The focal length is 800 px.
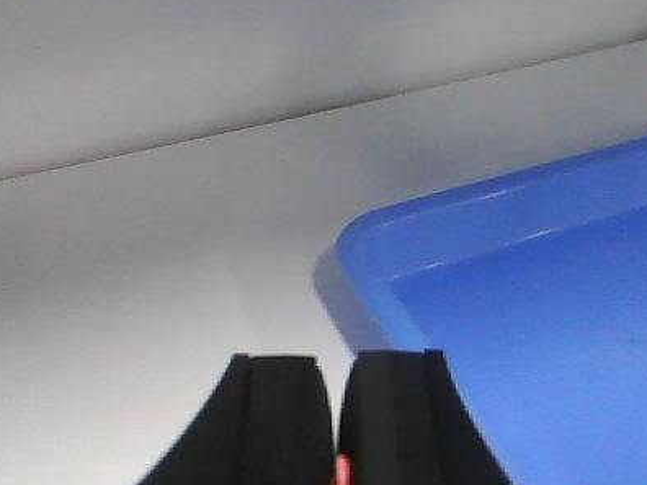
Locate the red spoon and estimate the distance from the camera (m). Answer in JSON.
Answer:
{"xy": [342, 482], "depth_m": 0.089}

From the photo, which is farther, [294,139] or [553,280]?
[294,139]

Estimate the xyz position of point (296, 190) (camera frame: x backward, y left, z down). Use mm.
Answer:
(-486, 16, -32)

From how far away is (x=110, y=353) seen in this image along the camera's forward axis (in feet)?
1.248

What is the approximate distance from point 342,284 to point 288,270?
0.103 feet

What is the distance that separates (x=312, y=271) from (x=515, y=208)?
0.360 feet

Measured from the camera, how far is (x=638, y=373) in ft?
1.118

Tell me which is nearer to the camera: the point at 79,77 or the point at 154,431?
the point at 154,431

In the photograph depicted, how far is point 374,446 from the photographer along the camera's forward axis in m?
0.092

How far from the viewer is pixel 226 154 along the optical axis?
52.8cm

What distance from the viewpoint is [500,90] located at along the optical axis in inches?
22.71

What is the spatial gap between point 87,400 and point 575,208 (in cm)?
26.1

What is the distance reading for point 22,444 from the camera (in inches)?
13.37

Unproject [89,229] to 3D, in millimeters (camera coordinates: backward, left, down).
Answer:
(-464, 134, -8)

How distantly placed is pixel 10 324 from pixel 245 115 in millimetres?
228

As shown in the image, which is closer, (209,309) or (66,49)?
(209,309)

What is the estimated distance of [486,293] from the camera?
0.388m

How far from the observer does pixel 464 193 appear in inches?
16.11

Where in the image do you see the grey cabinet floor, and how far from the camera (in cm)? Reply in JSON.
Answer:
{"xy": [30, 340], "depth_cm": 39.1}
